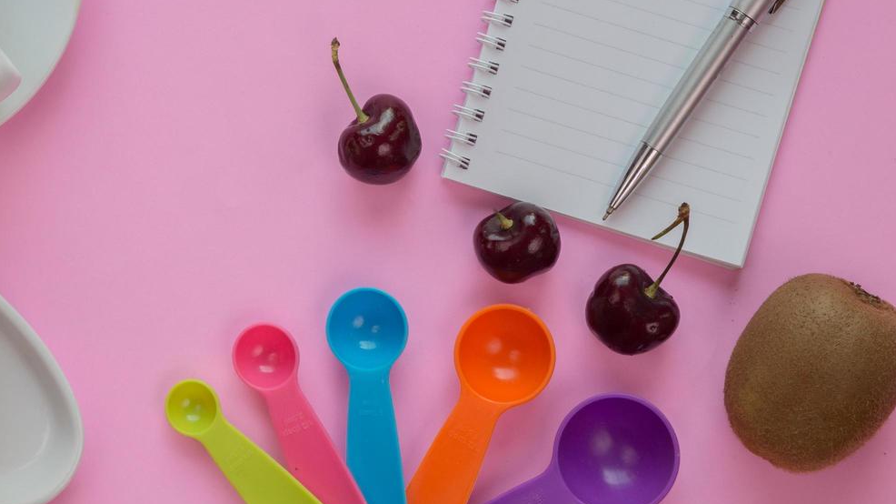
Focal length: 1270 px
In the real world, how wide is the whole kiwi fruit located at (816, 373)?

0.056 meters

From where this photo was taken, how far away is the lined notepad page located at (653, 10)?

0.451 meters

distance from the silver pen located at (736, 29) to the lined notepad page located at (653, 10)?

0.029 meters

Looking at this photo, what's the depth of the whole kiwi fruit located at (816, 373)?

0.419 meters

